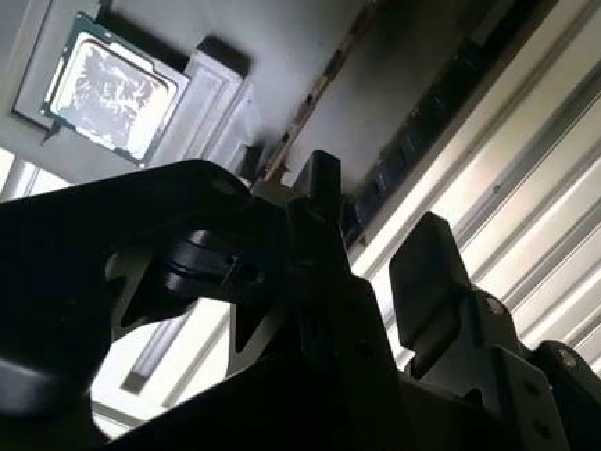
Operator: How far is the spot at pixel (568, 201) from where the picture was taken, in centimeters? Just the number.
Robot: 20.9
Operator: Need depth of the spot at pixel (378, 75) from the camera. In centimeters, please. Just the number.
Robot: 18.1
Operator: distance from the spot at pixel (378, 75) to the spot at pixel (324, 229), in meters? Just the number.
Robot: 0.088
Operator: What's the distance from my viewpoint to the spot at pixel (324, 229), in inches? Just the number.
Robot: 4.4
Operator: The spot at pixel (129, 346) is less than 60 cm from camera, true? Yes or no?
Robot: yes
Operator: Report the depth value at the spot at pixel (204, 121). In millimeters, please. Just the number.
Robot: 186
